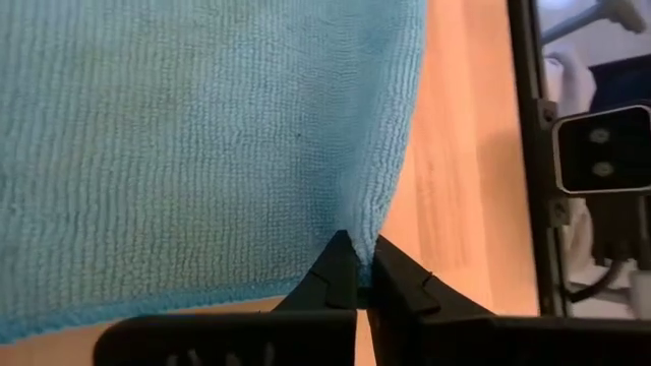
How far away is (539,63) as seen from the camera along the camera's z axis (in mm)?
213

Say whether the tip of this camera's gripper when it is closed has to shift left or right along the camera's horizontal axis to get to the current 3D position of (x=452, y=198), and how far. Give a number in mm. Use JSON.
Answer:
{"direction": "right", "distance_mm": 52}

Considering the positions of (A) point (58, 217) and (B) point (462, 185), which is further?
(B) point (462, 185)

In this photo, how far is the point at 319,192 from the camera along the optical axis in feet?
0.397

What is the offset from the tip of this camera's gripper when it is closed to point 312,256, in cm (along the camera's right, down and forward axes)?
(-1.6, 0.6, 0.7)

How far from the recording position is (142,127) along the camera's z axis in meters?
0.097

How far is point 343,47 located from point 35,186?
0.111 meters

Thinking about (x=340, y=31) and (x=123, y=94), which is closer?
(x=123, y=94)

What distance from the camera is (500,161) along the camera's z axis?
0.189 meters

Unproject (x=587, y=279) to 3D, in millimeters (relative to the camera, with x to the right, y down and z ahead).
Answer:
(156, 56, 196)

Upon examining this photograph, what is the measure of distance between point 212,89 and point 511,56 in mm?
189

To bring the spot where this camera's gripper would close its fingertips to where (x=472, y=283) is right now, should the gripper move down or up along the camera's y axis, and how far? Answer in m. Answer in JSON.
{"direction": "down", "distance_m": 0.030}

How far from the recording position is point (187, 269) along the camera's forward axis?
0.099 meters

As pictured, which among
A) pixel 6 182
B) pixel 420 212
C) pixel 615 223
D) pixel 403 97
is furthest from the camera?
pixel 615 223

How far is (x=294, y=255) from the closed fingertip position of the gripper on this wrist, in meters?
0.023

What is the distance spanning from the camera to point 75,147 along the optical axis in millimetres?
88

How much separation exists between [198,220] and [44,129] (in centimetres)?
4.5

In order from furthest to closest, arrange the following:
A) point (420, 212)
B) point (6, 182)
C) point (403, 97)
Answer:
point (420, 212) > point (403, 97) > point (6, 182)

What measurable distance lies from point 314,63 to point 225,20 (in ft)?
0.116

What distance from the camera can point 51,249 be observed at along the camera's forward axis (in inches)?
3.26

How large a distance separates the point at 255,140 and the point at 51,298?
0.070 metres

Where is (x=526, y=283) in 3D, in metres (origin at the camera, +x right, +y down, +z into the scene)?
(0.115, 0.057, 0.190)

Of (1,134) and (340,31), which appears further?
(340,31)

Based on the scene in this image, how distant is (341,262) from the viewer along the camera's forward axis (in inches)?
3.00

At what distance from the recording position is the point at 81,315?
85mm

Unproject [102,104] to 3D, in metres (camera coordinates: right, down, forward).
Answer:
(-0.064, -0.023, 0.092)

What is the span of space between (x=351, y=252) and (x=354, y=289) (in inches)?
0.70
